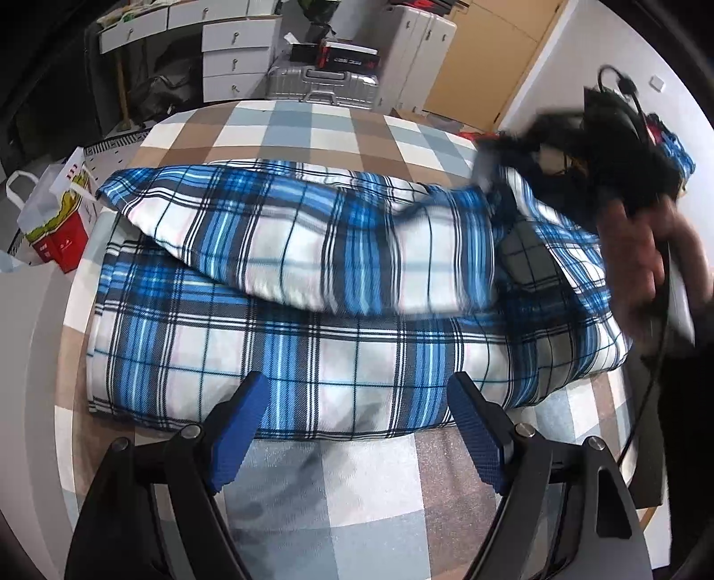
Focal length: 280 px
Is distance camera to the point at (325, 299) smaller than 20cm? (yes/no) yes
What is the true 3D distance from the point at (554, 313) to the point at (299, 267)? approximately 15.1cm
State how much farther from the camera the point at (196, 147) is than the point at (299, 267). approximately 11.9cm
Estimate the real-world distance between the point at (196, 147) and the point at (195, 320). approximately 26.3cm
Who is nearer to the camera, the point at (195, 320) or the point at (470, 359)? the point at (195, 320)
